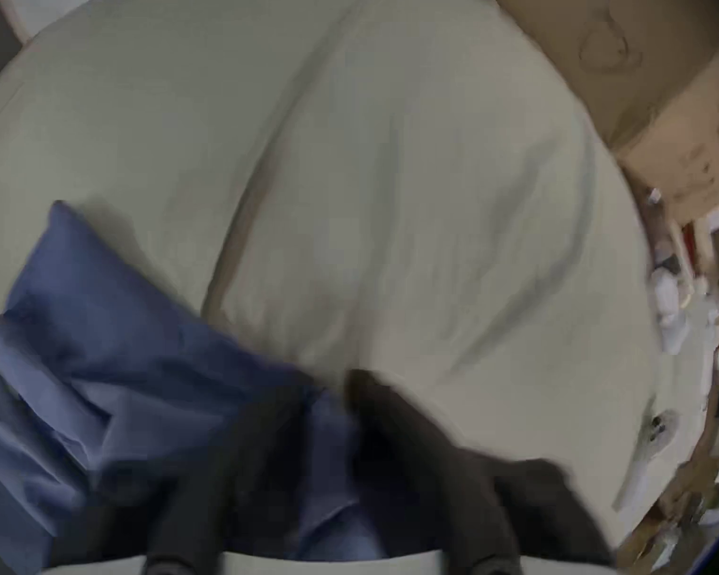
Guess how far the point at (222, 38) is from the lens.
Answer: Roughly 13.3 cm.
Guess how far the point at (189, 347) is from the lens.
Answer: Roughly 9.2 cm.
Guess how far the point at (293, 189) is from the lens.
Answer: Roughly 11.8 cm.
Guess how far the point at (161, 195) is from the lens.
Answer: Roughly 10.3 cm.
Guess how far the point at (302, 269) is from the lens.
Answer: Roughly 11.2 cm.
Guess how far the point at (128, 123) is from the lens.
Answer: Roughly 10.5 cm.
